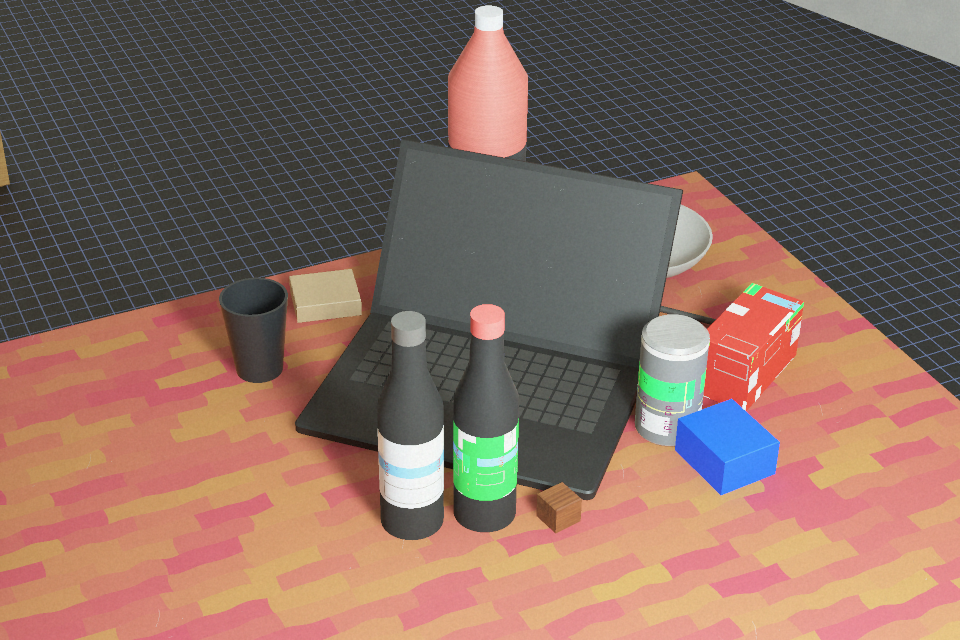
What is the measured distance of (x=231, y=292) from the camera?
172.6 cm

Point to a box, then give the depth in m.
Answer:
(325, 295), 1.837 m

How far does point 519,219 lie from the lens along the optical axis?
5.837 ft

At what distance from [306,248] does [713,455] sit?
1858 mm

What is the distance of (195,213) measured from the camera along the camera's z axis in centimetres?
344.2

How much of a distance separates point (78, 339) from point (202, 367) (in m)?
0.150

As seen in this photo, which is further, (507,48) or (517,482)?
(507,48)

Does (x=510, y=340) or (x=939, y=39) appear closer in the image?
(x=510, y=340)

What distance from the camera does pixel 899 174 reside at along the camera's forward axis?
3.600 metres

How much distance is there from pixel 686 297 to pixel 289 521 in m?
0.563

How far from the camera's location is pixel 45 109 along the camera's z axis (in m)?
3.806

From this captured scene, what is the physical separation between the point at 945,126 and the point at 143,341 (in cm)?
248.7

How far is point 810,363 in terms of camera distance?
177.8 centimetres

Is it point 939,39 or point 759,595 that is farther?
point 939,39

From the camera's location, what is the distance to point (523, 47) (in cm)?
409.0

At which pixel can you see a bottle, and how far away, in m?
(485, 429), 1.484 m

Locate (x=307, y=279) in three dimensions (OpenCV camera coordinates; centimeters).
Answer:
(-19.5, -4.6, 186.3)

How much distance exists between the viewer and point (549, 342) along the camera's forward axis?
1774 millimetres

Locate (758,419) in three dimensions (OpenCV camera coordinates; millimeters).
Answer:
(287, 102, 1699)
